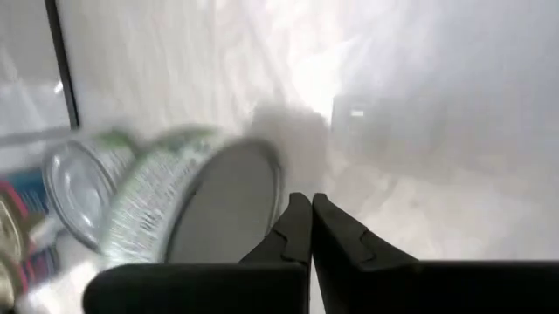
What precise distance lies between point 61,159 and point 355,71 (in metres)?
0.187

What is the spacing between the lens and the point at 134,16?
164 mm

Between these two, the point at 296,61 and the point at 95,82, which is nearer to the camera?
the point at 296,61

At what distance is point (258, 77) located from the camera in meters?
0.140

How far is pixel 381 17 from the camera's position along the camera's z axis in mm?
110

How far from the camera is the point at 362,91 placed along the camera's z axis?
0.121 m

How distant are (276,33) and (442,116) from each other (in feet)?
0.262

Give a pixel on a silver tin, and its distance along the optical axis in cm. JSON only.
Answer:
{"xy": [201, 209], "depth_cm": 13.2}

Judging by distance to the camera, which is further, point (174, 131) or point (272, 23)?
point (174, 131)

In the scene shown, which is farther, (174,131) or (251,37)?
(174,131)

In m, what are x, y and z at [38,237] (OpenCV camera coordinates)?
(-0.215, 0.069, 0.247)

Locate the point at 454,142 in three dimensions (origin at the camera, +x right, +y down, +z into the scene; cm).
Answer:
(6.8, -0.7, 11.0)

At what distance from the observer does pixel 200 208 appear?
0.431 ft

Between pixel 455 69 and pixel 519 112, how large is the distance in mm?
26

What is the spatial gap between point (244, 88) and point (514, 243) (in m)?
0.136

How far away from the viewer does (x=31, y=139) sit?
0.262 meters

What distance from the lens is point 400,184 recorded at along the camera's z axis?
124 mm

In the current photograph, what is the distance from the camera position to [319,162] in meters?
0.138
